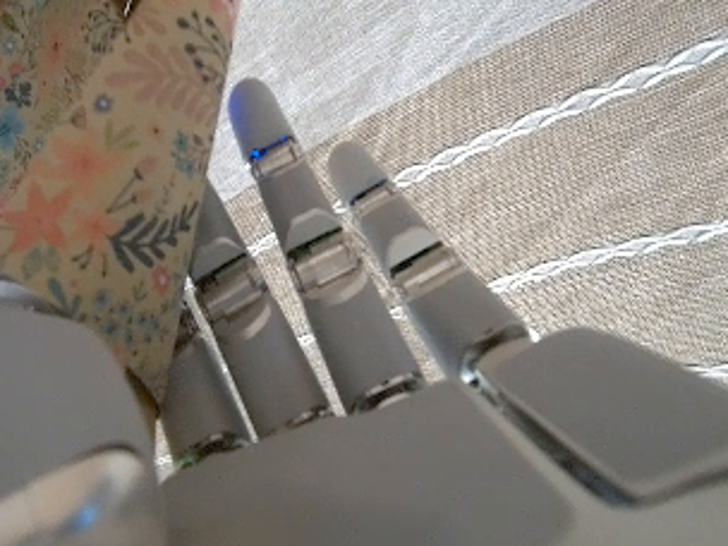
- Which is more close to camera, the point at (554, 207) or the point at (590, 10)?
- Pretty sure it's the point at (590, 10).
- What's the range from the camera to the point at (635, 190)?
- Looks like 43.0 cm.
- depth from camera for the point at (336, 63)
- I'd say 43.3 cm.
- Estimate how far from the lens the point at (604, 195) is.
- Roughly 43.5 cm from the viewpoint.
